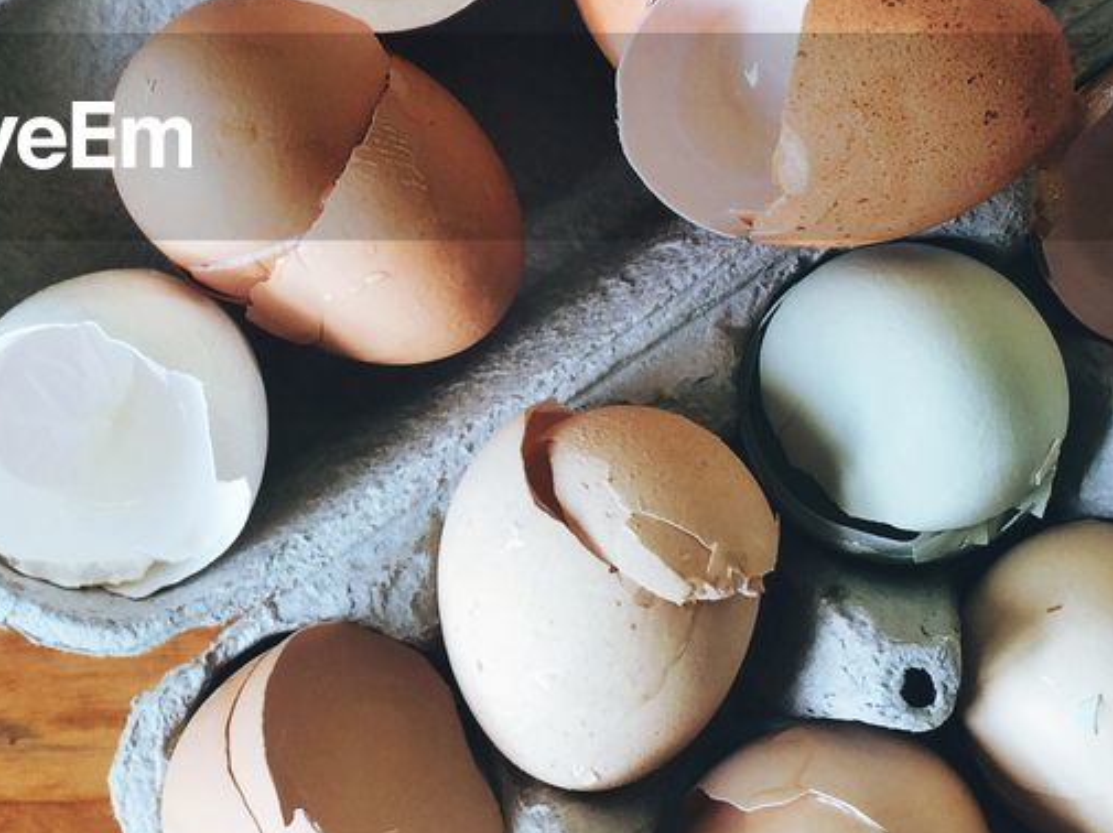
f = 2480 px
Input: What's the camera depth reading for the cracked eggshell near (836,87), in inches?
Output: 11.0 inches
Input: Which is nearer to the camera, would you say: the surface at (911,688) or the surface at (556,98)?
Output: the surface at (911,688)
Input: Quick one: depth of the surface at (818,704), in inches?
Output: 11.9 inches
Input: From this vantage point, how far off is the surface at (690,347), in inches?
Output: 12.4 inches
Input: How far is the cracked eggshell near (836,87) away from the surface at (911,688), in inches?
Output: 2.9 inches
